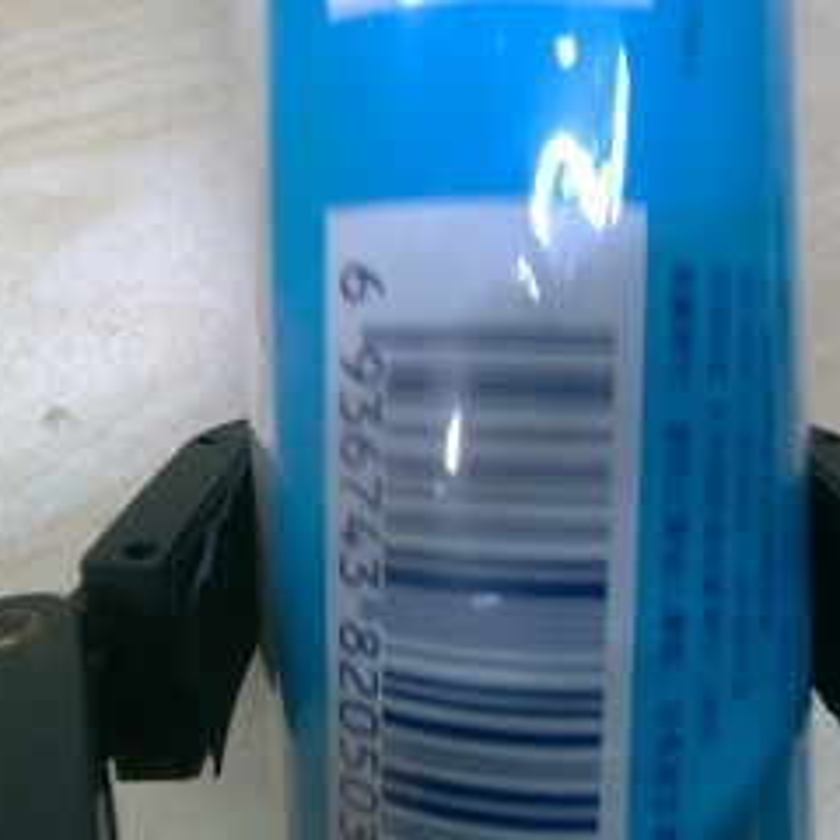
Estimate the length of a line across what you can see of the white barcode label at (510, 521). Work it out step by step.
True size ≈ 2.5 cm
Opposite edges: (330, 521), (635, 521)
Size in the image = 635 − 330 = 305 px
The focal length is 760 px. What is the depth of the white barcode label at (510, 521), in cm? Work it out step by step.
Distance = focal length × true size / size in the image = 760 × 2.5 / 305 = 6.2 cm
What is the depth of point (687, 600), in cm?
6.1
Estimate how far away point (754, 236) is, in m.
0.061
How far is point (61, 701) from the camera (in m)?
0.057
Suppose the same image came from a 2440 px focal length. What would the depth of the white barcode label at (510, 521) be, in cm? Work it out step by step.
Distance = focal length × true size / size in the image = 2440 × 2.5 / 305 = 20.0 cm
